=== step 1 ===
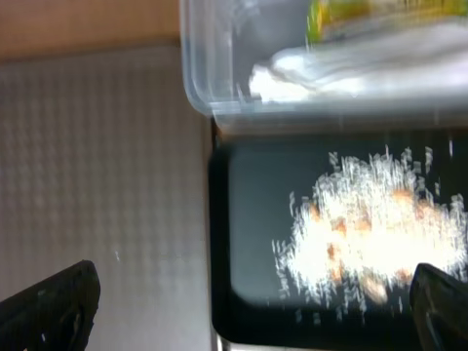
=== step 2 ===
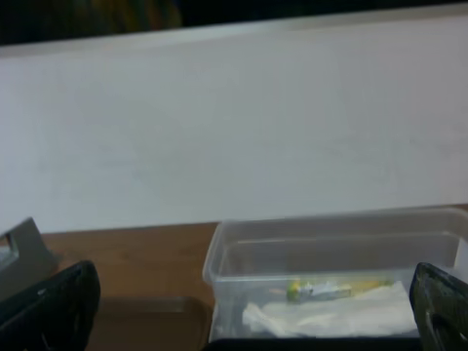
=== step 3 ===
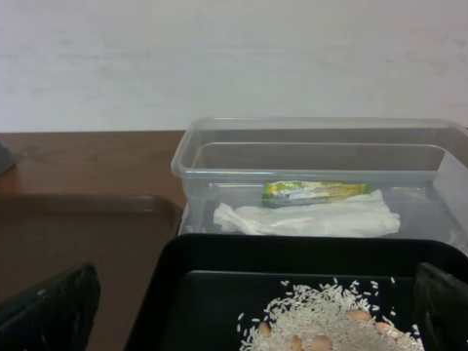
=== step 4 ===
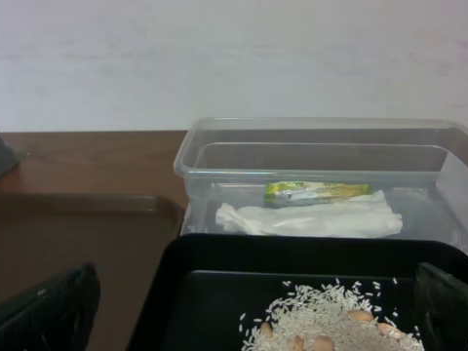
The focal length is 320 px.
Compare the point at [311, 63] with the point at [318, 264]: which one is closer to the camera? In this photo, of the point at [311, 63] and the point at [318, 264], the one closer to the camera is the point at [318, 264].
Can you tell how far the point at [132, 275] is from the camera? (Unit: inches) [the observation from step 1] The point at [132, 275] appears at a camera distance of 13.3 in.
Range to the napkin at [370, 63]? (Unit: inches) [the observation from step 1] The napkin at [370, 63] lies at roughly 10.5 in from the camera.
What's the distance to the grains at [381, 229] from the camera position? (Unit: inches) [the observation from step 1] Along the camera's viewing axis, the grains at [381, 229] is 11.2 in out.
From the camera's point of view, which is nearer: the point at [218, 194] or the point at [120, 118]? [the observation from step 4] Depth-wise, of the point at [218, 194] and the point at [120, 118], the nearer is the point at [218, 194].
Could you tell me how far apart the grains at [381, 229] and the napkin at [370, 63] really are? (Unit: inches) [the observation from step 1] Between the grains at [381, 229] and the napkin at [370, 63], the distance is 5.9 in.
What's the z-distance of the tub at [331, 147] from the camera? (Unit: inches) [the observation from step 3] The estimated depth of the tub at [331, 147] from the camera is 15.4 in.
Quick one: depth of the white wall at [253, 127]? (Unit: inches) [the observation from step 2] The z-distance from the camera to the white wall at [253, 127] is 23.6 in.
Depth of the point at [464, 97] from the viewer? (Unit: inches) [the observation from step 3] From the lens, the point at [464, 97] is about 22.8 in away.
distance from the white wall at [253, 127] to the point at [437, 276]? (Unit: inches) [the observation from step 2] Between the white wall at [253, 127] and the point at [437, 276], the distance is 20.9 in.
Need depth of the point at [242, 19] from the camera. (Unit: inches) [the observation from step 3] The camera is separated from the point at [242, 19] by 20.5 in.
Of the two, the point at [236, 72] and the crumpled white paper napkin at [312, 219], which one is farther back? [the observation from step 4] Comparing the crumpled white paper napkin at [312, 219] and the point at [236, 72], the more distant object is the point at [236, 72].
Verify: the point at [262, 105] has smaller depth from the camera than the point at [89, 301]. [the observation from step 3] No.
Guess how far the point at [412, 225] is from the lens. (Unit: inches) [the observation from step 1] The range from the camera to the point at [412, 225] is 11.0 in.
